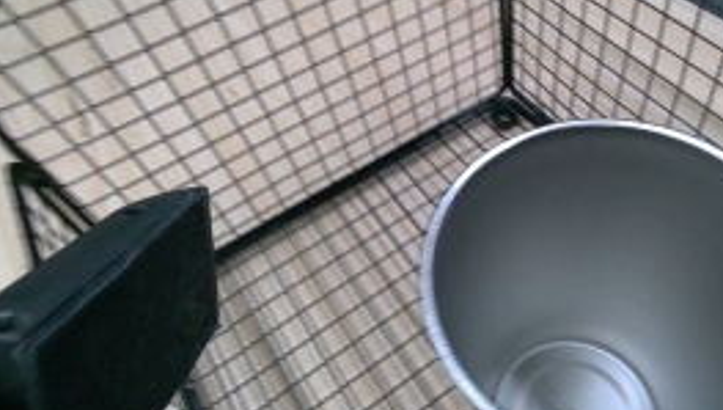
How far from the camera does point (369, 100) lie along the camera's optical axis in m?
0.337

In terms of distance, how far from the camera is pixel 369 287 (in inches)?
10.52

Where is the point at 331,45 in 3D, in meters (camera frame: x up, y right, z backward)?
(0.099, -0.018, -0.371)

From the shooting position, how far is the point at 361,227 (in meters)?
0.286

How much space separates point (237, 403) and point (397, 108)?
0.167m

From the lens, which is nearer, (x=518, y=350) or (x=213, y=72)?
(x=518, y=350)

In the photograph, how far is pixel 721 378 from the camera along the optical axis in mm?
156

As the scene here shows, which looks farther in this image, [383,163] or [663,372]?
[383,163]

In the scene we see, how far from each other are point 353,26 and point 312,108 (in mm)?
72

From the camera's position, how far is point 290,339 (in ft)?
0.854

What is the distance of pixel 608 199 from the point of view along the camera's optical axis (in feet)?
0.544

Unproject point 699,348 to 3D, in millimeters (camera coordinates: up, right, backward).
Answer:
(-43, 101, -169)

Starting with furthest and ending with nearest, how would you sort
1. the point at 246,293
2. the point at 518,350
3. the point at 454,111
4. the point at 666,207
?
the point at 454,111 → the point at 246,293 → the point at 518,350 → the point at 666,207

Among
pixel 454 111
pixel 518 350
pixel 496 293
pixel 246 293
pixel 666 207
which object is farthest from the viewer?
pixel 454 111

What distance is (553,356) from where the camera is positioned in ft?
0.741

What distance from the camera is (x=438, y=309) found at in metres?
0.130

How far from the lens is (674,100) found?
282mm

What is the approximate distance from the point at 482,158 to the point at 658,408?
0.391 ft

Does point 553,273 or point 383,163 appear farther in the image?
point 383,163

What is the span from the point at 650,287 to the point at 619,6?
225mm

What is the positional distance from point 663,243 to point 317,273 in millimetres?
155

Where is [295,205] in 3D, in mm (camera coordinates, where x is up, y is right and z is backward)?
(0, -31, -299)

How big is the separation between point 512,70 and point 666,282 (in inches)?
6.21
